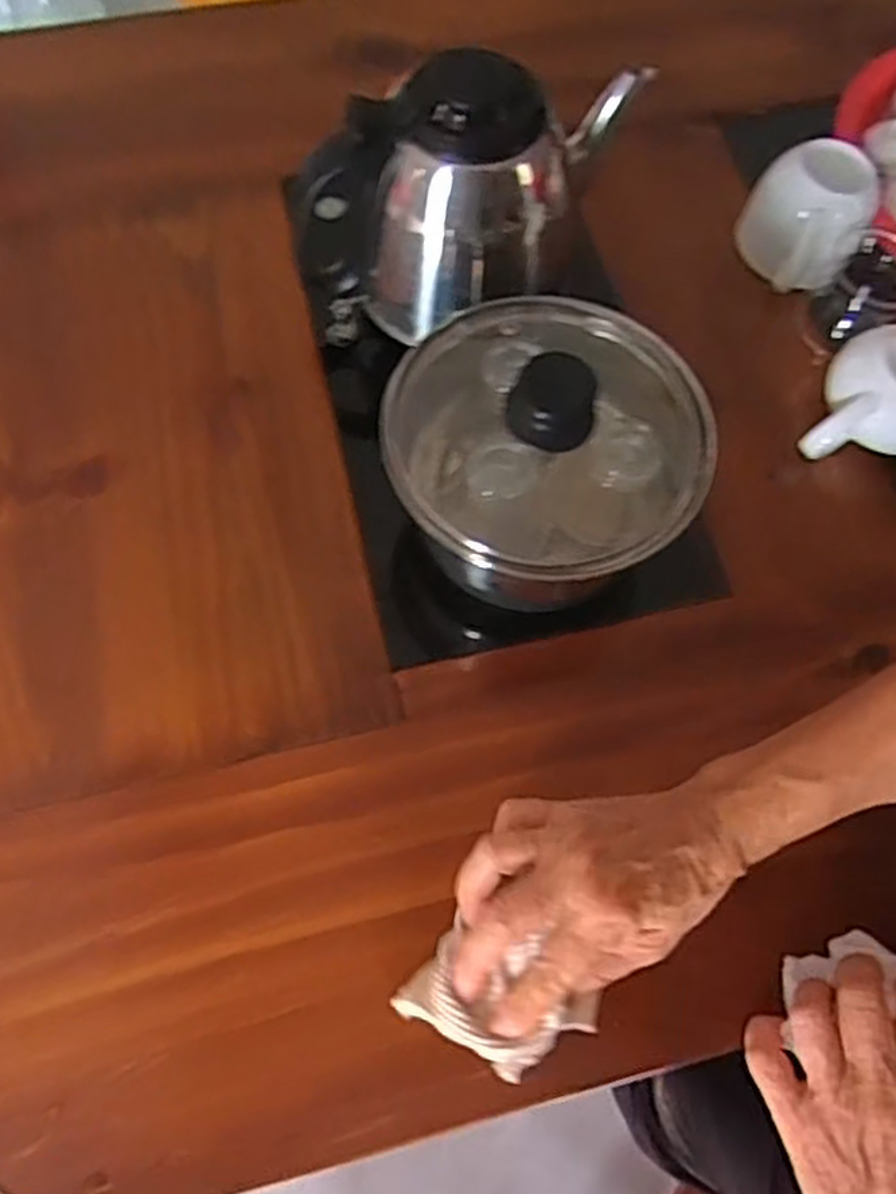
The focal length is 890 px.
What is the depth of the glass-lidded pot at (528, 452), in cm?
45.9
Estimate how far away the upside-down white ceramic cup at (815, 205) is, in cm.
57.3
